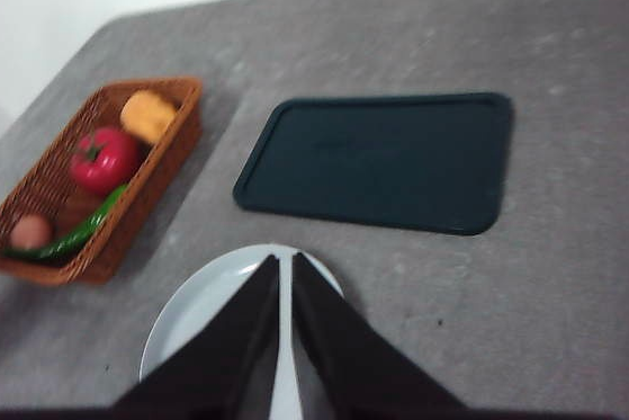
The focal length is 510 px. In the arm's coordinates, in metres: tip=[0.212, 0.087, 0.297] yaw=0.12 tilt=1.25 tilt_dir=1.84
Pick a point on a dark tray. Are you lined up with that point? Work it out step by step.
Dark tray: pixel (388, 161)
Spot straight below the gripper: below the picture
Gap right in the picture ≈ -0.001 m
Gap up in the picture ≈ 0.292 m
Picture right, in the arm's axes = (cos(yaw), sin(yaw)) = (cos(0.12), sin(0.12)) = (0.993, 0.120)
Picture up, in the arm's axes = (-sin(yaw), cos(yaw)) = (-0.120, 0.993)
Move = gap right × picture right + gap up × picture up = -0.001 × (0.993, 0.120) + 0.292 × (-0.120, 0.993) = (-0.036, 0.290) m
Goal = tip + move = (0.212, 0.087) + (-0.036, 0.290) = (0.176, 0.377) m
Length of the move = √((-0.036)² + 0.290²) = 0.292 m
Lined up (within 0.02 m)? 0.292 ≥ 0.02, so no
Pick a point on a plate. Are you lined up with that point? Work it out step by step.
Plate: pixel (203, 295)
Spot straight below the gripper: below the picture
Gap right in the picture ≈ -0.197 m
Gap up in the picture ≈ 0.194 m
Picture right, in the arm's axes = (cos(yaw), sin(yaw)) = (cos(0.12), sin(0.12)) = (0.993, 0.120)
Picture up, in the arm's axes = (-sin(yaw), cos(yaw)) = (-0.120, 0.993)
Move = gap right × picture right + gap up × picture up = -0.197 × (0.993, 0.120) + 0.194 × (-0.120, 0.993) = (-0.219, 0.169) m
Goal = tip + move = (0.212, 0.087) + (-0.219, 0.169) = (-0.007, 0.256) m
Length of the move = √((-0.219)² + 0.169²) = 0.277 m
Lined up (within 0.02 m)? 0.277 ≥ 0.02, so no
